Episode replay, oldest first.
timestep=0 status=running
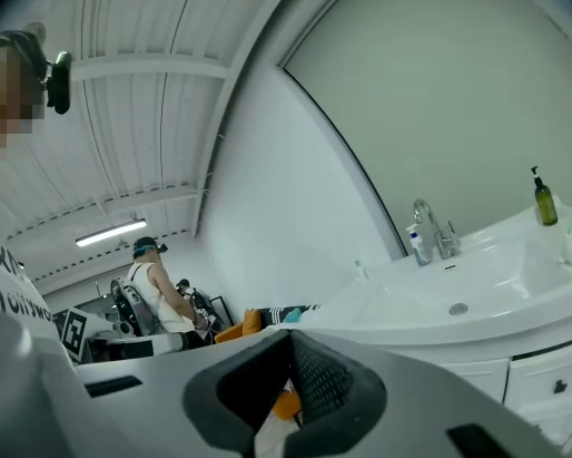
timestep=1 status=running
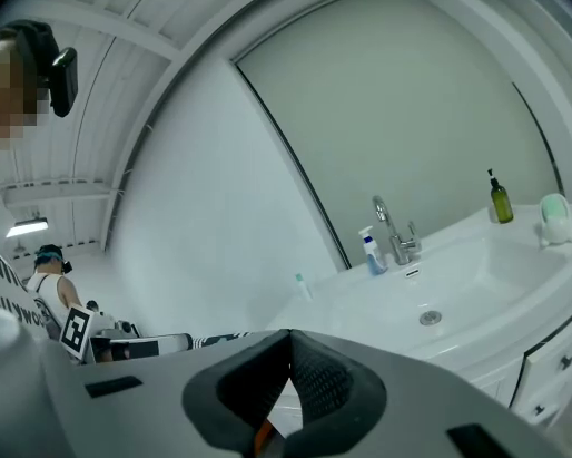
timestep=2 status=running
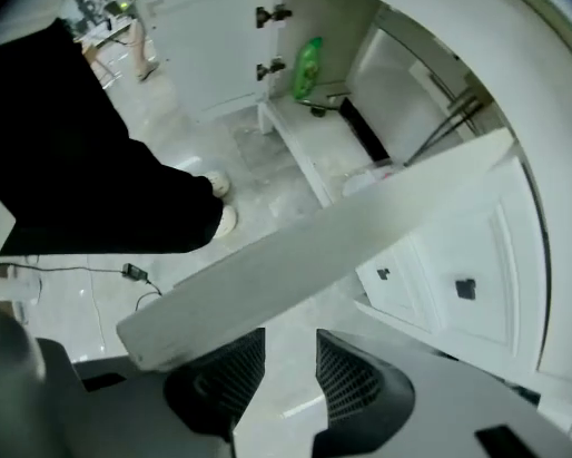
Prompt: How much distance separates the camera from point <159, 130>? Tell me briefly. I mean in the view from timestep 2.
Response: Close to 774 mm.

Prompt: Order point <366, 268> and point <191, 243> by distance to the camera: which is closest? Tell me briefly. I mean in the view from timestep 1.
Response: Point <366, 268>, it seems.

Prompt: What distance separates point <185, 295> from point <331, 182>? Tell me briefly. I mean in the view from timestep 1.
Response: ~1327 mm

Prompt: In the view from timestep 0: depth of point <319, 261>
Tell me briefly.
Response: About 1091 mm from the camera.

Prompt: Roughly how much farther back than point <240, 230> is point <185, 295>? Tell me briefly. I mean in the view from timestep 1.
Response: My estimate is 295 mm.

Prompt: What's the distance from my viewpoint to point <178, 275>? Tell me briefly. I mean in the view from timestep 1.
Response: About 1181 mm.

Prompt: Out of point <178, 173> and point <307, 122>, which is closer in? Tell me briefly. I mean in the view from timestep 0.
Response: The closer one is point <307, 122>.

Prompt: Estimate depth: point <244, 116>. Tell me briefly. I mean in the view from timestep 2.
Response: Close to 809 mm.

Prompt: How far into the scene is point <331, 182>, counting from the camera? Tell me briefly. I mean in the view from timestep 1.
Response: The camera is 840 mm from point <331, 182>.

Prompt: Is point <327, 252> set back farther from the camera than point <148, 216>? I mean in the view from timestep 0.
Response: No.

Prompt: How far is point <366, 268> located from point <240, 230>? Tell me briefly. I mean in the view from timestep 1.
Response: roughly 631 mm

